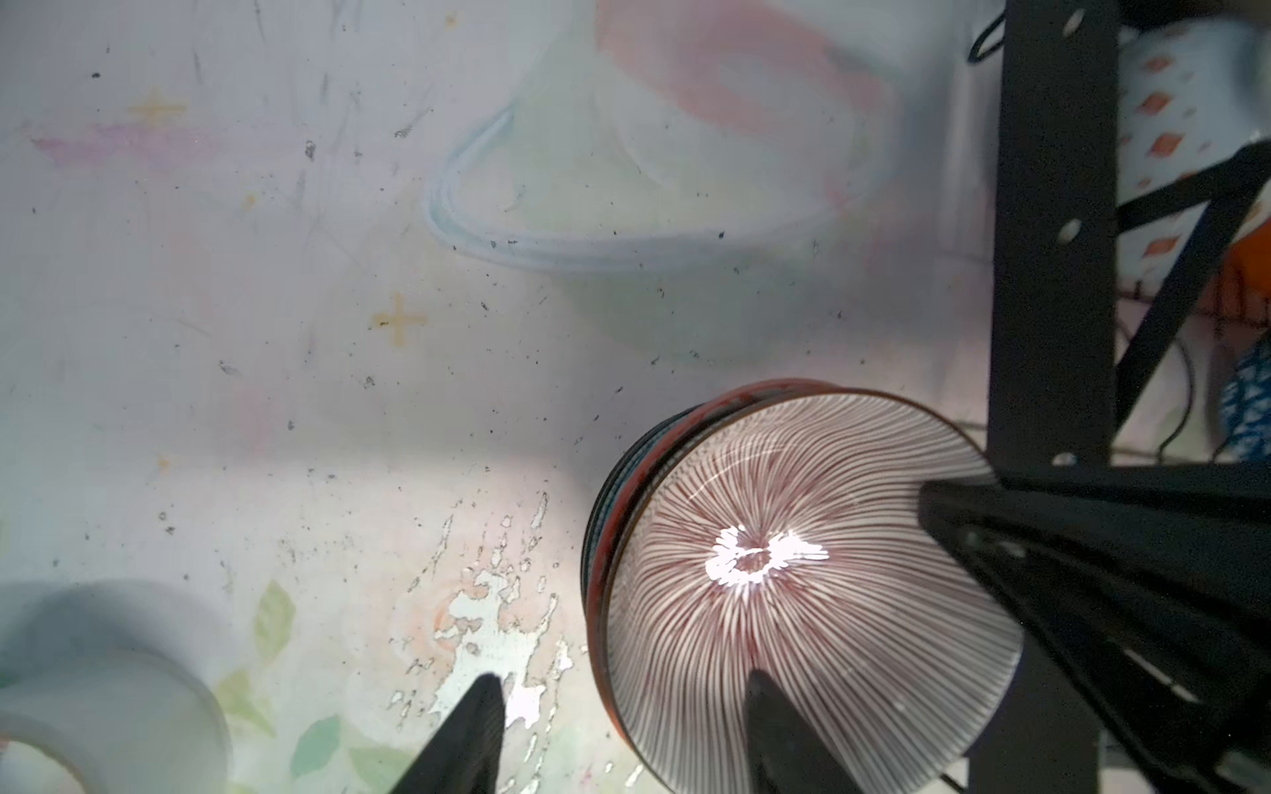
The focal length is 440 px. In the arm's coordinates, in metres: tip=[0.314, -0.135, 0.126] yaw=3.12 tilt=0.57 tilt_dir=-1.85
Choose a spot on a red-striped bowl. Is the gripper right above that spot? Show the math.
Red-striped bowl: pixel (792, 584)
Where the gripper would land: (599, 648)
Offset right in the picture ≈ 0.072 m
Offset up in the picture ≈ 0.007 m
Picture right, in the arm's axes = (cos(yaw), sin(yaw)) = (cos(3.12), sin(3.12)) = (-1.000, 0.022)
Picture up, in the arm's axes = (-sin(yaw), cos(yaw)) = (-0.022, -1.000)
Move = offset right * picture right + offset up * picture up = 0.072 * (-1.000, 0.022) + 0.007 * (-0.022, -1.000) = (-0.072, -0.005) m
Goal = tip + move = (0.314, -0.135) + (-0.072, -0.005) = (0.242, -0.140) m
Length of the move = sqrt((-0.072)^2 + (-0.005)^2) = 0.072 m
Lined up (within 0.02 m)? 0.072 >= 0.02, so no
